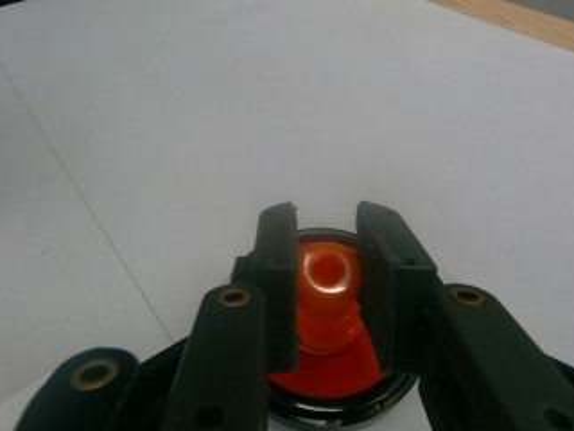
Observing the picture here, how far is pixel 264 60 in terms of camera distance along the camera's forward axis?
0.850 ft

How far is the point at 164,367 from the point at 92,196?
14.2 cm

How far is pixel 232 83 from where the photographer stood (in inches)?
9.53

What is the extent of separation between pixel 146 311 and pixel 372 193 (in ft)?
0.350

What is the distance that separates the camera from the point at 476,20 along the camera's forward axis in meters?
0.288

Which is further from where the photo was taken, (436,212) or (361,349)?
(436,212)

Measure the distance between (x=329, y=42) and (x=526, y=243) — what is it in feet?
0.619

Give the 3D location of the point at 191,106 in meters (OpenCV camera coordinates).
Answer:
(-0.056, -0.063, 0.227)

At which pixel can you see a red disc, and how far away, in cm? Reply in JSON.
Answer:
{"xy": [334, 372], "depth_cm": 9.7}

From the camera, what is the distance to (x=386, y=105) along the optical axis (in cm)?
22.2

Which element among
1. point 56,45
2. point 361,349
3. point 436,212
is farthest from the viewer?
point 56,45

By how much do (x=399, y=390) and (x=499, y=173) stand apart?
0.401 feet

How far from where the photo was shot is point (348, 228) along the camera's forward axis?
0.164 meters

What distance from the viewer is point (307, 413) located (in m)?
0.107

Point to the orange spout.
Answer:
(325, 273)

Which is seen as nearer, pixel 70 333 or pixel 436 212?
pixel 70 333

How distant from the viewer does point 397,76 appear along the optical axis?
0.241 metres

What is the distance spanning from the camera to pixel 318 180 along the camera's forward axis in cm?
18.4

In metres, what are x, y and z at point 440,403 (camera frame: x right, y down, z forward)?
(0.027, 0.033, 0.067)
